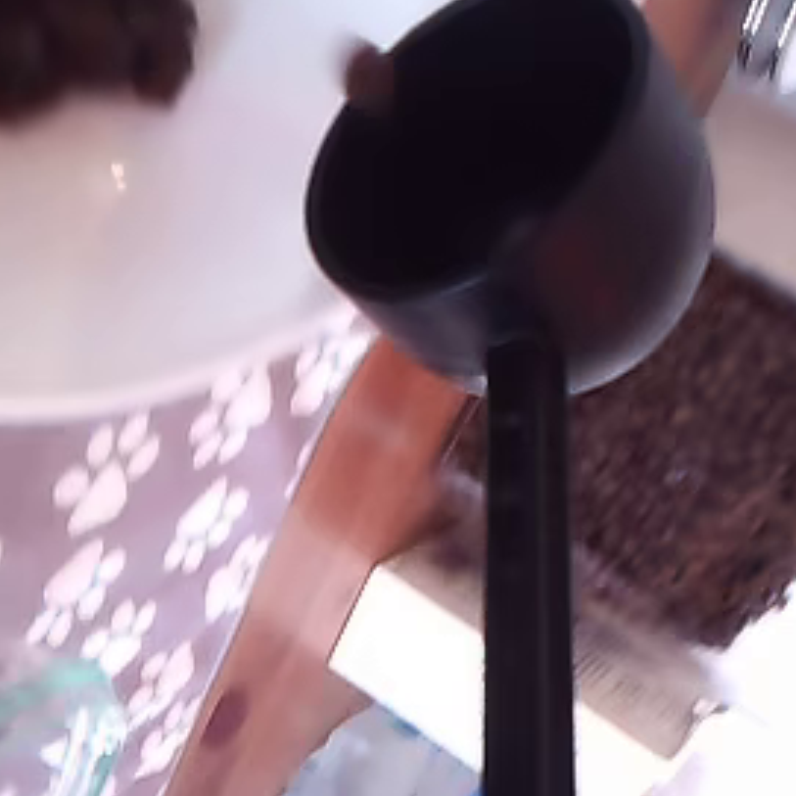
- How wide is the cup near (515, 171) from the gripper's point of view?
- about 0.042 metres
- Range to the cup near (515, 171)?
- about 0.171 metres
